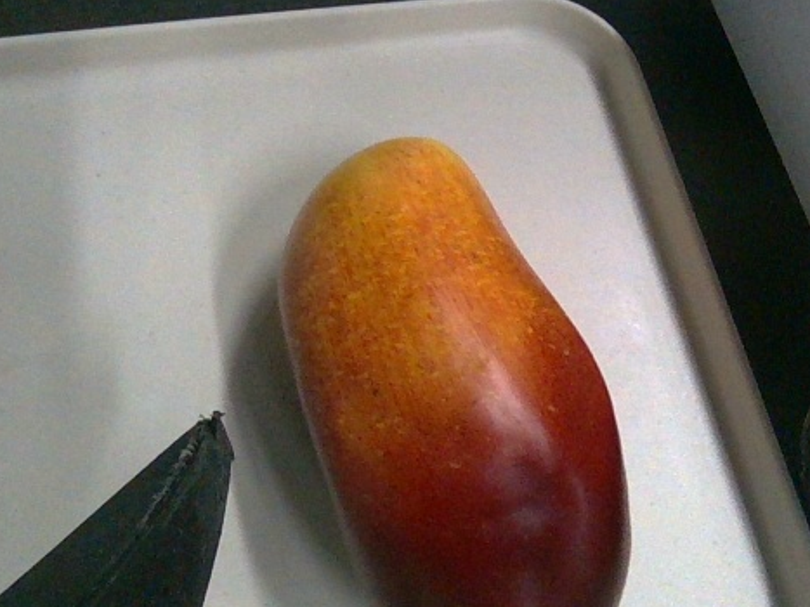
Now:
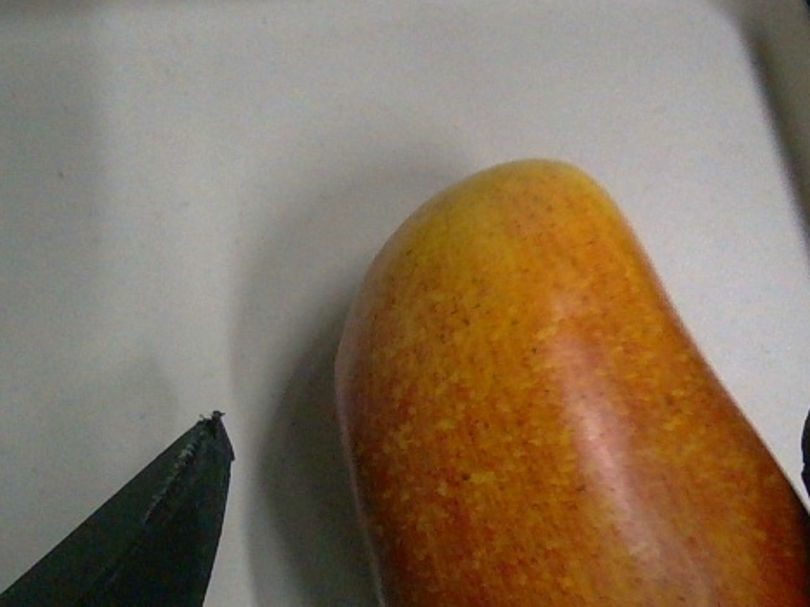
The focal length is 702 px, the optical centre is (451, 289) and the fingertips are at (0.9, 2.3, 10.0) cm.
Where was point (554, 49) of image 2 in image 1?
[447, 80]
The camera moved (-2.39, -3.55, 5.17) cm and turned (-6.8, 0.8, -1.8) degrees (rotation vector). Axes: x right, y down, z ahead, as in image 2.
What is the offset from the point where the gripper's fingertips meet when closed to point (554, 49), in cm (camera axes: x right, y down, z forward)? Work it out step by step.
Same point in image 1: (447, 80)
Lens distortion: small
Without the rotation = (447, 80) rotated by (6.8, -0.8, 1.8) degrees = (445, -15)
Disparity in x = 445 − 554 = -109 px
Pixels from centre = 445 − 451 = -6 px
Depth = (focal length × move right − pixels from centre × move ahead) ÷ disparity = (702 × (-2.39) − (-6) × 5.17) ÷ (-109) = (-1677.78 − (-31.02)) ÷ (-109) = -1646.76 ÷ (-109) = 15.1 cm
Right of the camera = (x − centre x) × depth ÷ focal length = (554 − 451) × 15.1 ÷ 702 = 2.2 cm
Down from the camera = (y − centre y) × depth ÷ focal length = (49 − 289) × 15.1 ÷ 702 = -5.2 cm
Offset = (right, down, depth) − fingertips = (2.2, -5.2, 15.1) − (0.9, 2.3, 10.0) = (1.3, -7.5, 5.1) cm
Would closing now pinch that exact spot? no
